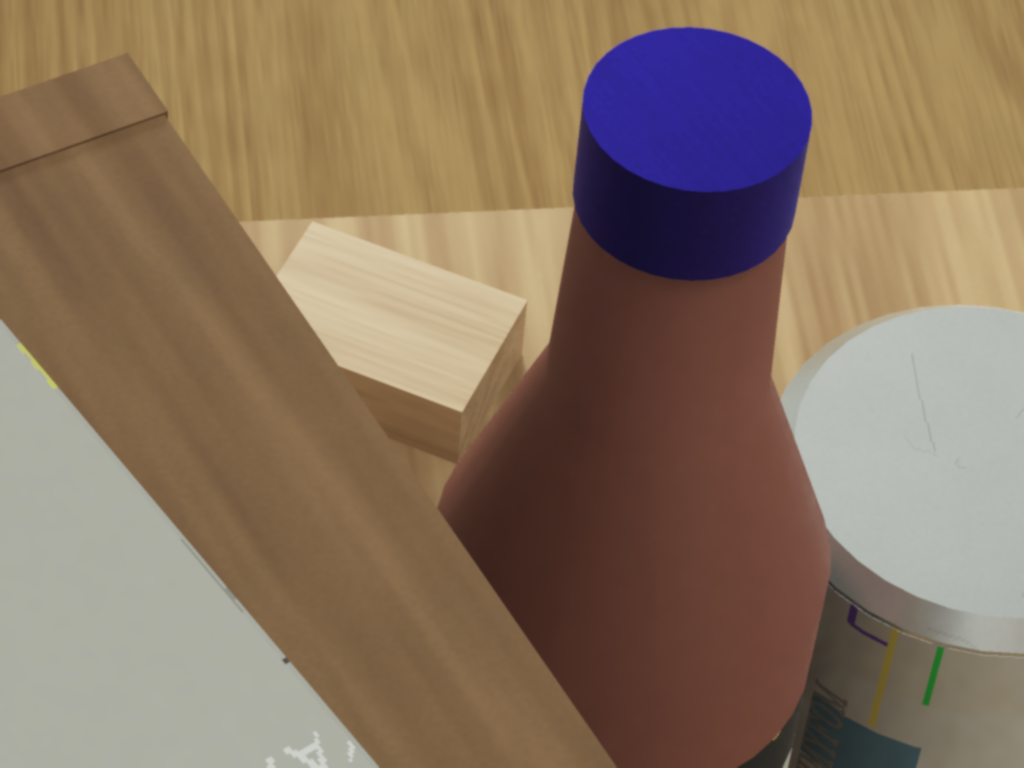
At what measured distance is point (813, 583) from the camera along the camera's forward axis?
0.51m

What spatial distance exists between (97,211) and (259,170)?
1.21 m

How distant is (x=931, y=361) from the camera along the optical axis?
58.8 centimetres

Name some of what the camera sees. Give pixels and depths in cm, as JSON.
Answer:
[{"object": "bottle", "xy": [664, 421], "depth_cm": 47.7}]

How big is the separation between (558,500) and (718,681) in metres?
0.04

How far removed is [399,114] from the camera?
1.67 m

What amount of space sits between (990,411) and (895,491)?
25 mm

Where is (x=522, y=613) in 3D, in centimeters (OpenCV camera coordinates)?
(0.2, 3.3, 50.3)

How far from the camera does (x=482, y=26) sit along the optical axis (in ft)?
5.63

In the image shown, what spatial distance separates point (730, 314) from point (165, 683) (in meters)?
0.13

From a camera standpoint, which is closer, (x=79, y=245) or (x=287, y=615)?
(x=287, y=615)

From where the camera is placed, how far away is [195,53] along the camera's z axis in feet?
5.55

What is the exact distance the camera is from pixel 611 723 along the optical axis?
1.666 ft

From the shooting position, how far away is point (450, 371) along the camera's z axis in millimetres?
702

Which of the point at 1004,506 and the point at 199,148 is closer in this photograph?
the point at 1004,506

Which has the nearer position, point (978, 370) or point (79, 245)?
point (79, 245)

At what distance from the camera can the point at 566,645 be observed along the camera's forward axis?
1.644 ft

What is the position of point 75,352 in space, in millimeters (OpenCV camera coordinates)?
(-54, -4, 427)
